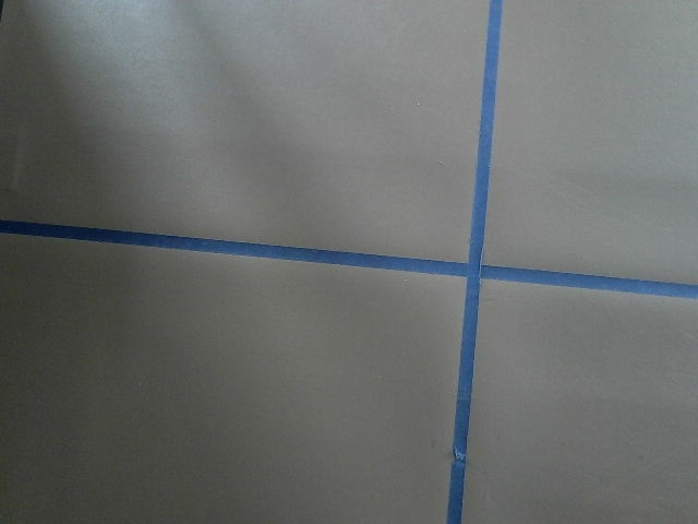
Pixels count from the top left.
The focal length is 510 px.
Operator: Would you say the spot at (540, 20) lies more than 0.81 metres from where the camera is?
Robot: no
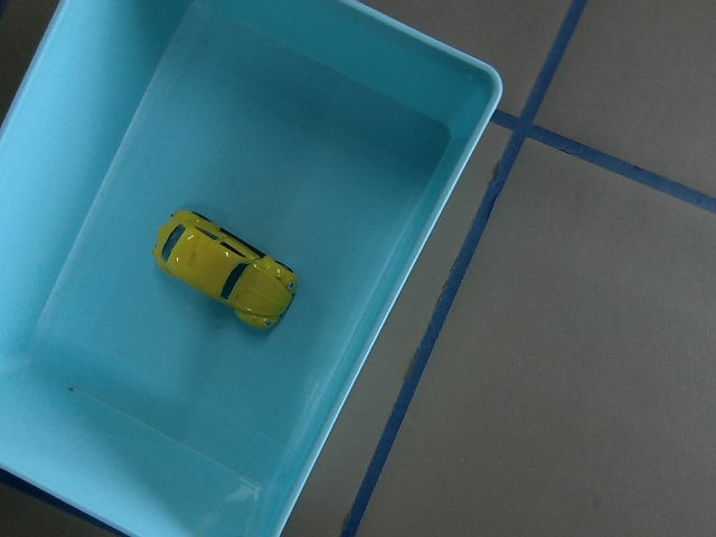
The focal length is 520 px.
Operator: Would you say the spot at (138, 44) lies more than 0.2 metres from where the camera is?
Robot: yes
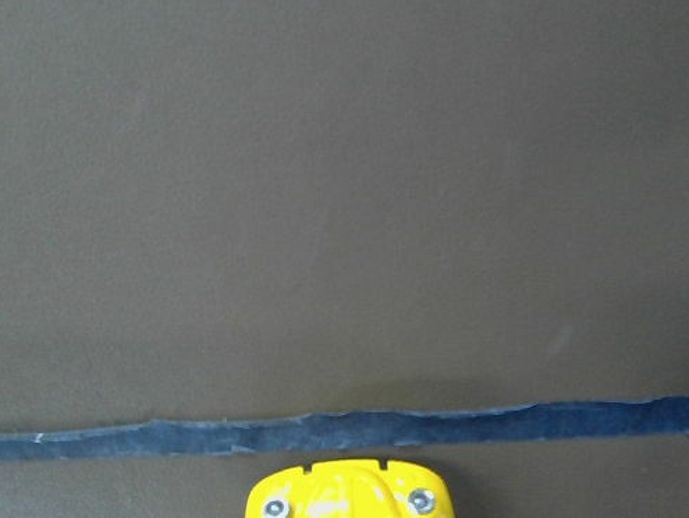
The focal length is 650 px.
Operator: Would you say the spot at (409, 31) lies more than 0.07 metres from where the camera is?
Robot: yes
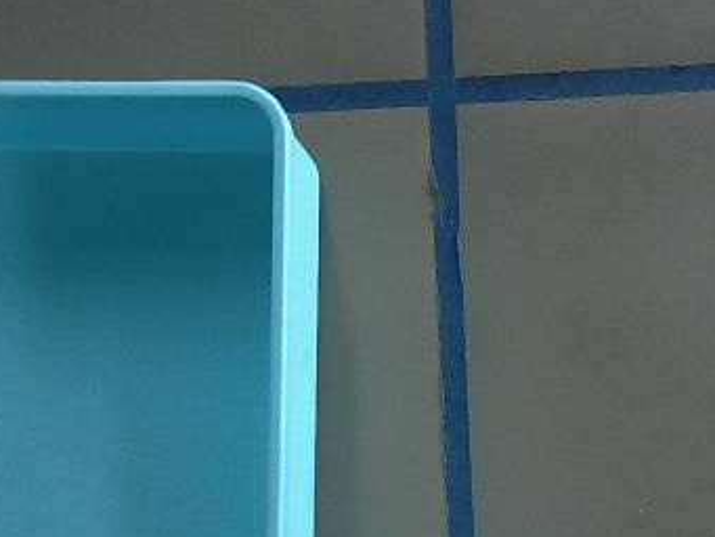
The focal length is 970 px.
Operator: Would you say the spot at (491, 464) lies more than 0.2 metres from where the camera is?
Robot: yes
